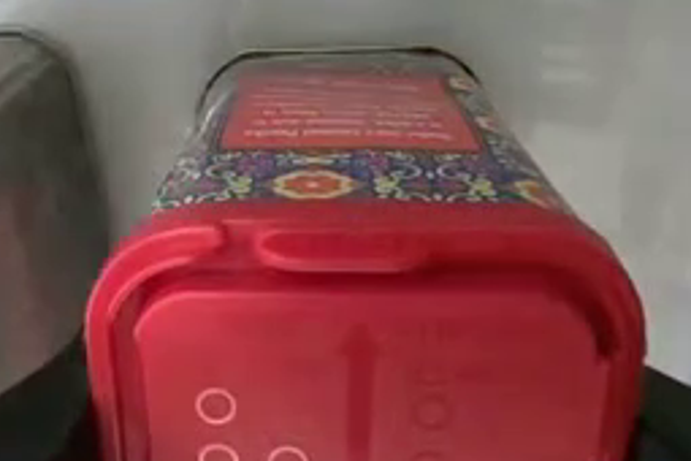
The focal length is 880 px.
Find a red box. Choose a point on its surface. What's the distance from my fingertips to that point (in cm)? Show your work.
Where the fingertips would meet: at (328, 365), depth ≈ 11.0 cm
Red box: at (367, 313), depth ≈ 7.1 cm
Ahead = object depth - fingertip depth = 7.1 - 11.0 = -3.9 cm
Right of the fingertips ≈ 0.0 cm
Down from the fingertips ≈ -1.1 cm
Distance = sqrt(ahead^2 + right^2 + down^2) = sqrt((-3.9)^2 + 0.0^2 + (-1.1)^2) = 4.1 cm
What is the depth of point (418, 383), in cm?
7.2
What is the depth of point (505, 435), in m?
0.07
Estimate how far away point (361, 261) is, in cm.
7.0
